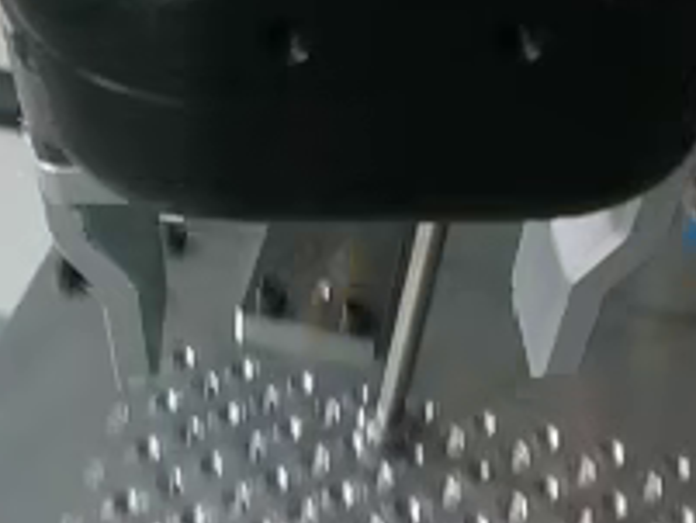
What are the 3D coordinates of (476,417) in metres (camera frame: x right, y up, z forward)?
(0.041, -0.051, 0.345)

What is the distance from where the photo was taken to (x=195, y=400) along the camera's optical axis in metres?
0.333

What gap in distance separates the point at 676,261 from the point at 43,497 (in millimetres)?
256

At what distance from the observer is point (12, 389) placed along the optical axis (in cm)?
32.7

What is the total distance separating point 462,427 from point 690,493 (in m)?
0.071

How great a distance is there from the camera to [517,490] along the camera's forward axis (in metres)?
0.324

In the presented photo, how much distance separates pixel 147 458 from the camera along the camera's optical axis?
12.53 inches

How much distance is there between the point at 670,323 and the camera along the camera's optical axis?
15.42 inches

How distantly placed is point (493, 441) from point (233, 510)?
0.087 metres

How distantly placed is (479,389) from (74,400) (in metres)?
0.133

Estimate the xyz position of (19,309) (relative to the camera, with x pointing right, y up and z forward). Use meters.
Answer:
(-0.113, -0.017, 0.353)

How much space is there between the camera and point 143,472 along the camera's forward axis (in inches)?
12.19

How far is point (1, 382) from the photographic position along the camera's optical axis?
1.076 feet

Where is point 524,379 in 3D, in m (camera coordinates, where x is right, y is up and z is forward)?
(0.060, -0.040, 0.361)

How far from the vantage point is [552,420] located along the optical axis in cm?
34.8

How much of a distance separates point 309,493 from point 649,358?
0.137 m

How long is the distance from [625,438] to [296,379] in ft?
0.353

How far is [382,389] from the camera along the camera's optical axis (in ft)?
1.056
